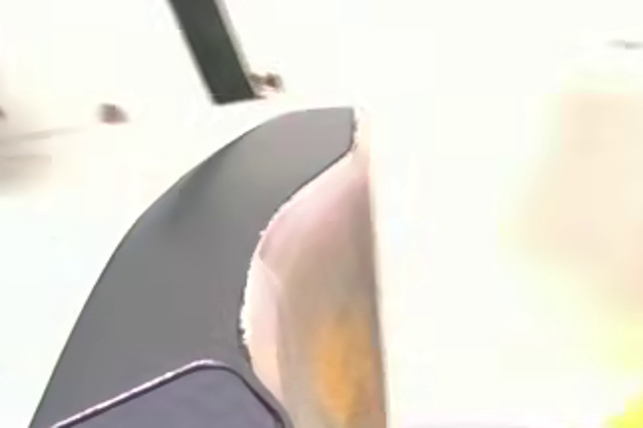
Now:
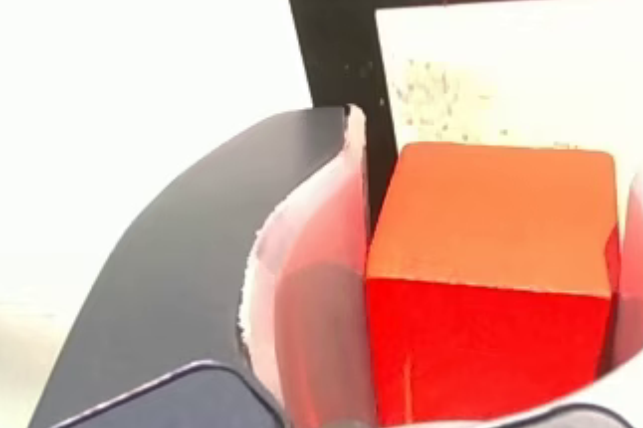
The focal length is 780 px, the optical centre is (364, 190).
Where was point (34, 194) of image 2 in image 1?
out of view
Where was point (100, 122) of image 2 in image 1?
out of view
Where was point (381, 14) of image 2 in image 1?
out of view
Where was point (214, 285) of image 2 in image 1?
moved
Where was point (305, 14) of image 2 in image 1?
out of view
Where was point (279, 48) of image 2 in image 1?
out of view
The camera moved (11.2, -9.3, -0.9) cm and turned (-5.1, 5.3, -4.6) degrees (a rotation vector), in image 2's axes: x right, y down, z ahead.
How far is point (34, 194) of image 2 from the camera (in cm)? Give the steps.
Same point in image 1: out of view, so can't triangulate
Depth by eye ~ 21.5 cm
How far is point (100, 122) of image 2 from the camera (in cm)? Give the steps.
Same point in image 1: out of view, so can't triangulate
Depth by eye ~ 19.5 cm
